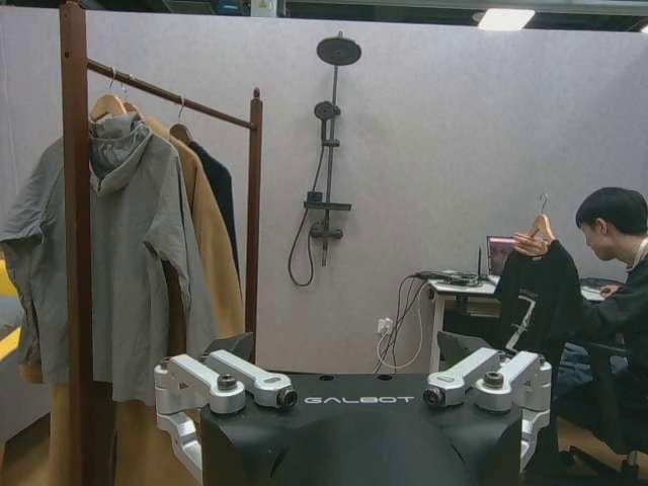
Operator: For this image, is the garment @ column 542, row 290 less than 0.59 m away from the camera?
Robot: no
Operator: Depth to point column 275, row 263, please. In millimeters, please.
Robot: 2473
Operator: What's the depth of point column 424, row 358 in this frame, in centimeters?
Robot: 243.9
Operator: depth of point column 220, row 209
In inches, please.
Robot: 43.1
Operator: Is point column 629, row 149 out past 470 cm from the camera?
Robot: no
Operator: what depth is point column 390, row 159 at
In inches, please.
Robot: 93.9
